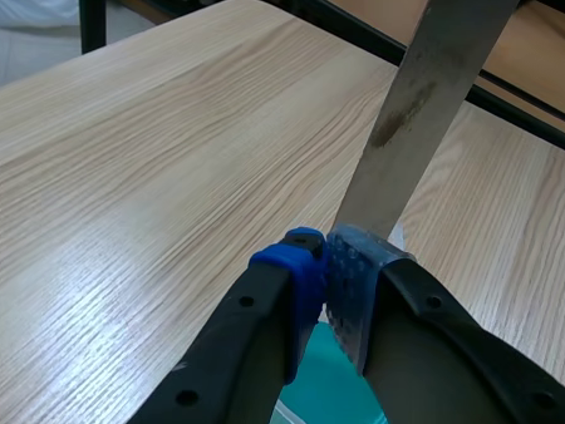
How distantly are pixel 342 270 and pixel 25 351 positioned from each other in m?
0.21

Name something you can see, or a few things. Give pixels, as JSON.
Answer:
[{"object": "strip", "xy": [432, 79]}, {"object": "beaker", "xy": [332, 420]}]

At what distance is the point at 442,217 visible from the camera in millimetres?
403

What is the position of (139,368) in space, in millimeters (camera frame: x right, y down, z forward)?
(-75, 82, 257)

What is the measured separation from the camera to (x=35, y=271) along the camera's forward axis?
11.11 inches

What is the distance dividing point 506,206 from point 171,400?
428 millimetres

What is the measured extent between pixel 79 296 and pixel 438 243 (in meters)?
0.26

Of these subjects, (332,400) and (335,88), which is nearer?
(332,400)

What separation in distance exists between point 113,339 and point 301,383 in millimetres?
104

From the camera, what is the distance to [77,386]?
0.24m

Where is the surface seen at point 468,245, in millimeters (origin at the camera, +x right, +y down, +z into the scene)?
(147, 26, 386)

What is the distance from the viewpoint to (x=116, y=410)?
0.24 meters

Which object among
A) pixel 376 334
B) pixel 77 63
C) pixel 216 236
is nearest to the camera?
pixel 376 334

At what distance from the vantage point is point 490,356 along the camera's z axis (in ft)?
0.24

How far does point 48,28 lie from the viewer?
2004 mm

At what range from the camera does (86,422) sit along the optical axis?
23.2 cm

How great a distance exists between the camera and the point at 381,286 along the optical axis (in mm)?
98

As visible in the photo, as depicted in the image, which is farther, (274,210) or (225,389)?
(274,210)
